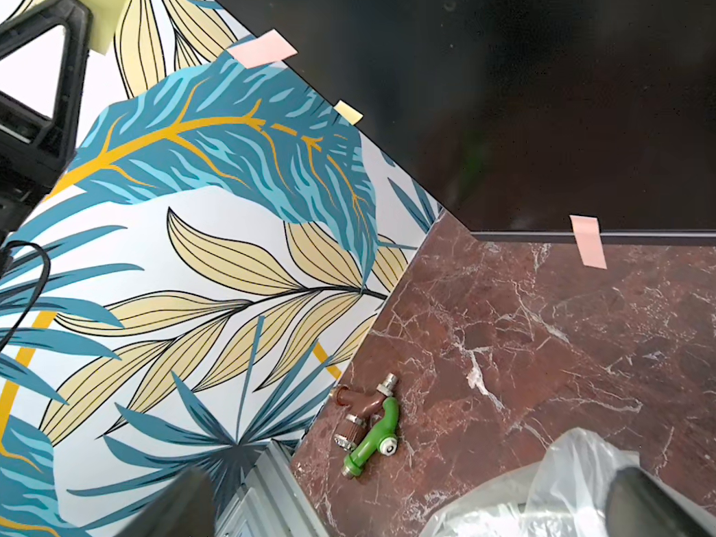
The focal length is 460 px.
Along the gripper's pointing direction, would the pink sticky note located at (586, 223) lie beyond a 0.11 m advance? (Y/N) Y.
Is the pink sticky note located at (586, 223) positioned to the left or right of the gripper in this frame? Right.
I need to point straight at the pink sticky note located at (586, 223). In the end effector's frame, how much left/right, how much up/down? Right 0.133 m, down 0.067 m.
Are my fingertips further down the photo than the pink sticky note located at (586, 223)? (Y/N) Y.
